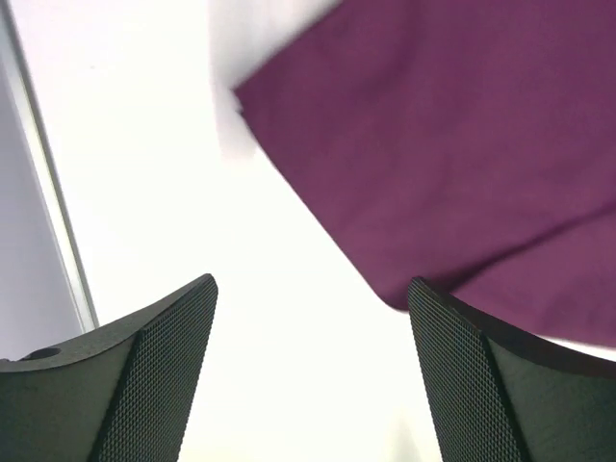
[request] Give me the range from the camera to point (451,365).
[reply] Somewhere near 103 millimetres.
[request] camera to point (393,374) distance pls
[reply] The camera is 300 millimetres from point (393,374).
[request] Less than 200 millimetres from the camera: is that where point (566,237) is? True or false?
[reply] false
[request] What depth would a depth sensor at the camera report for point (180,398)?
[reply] 111 millimetres.
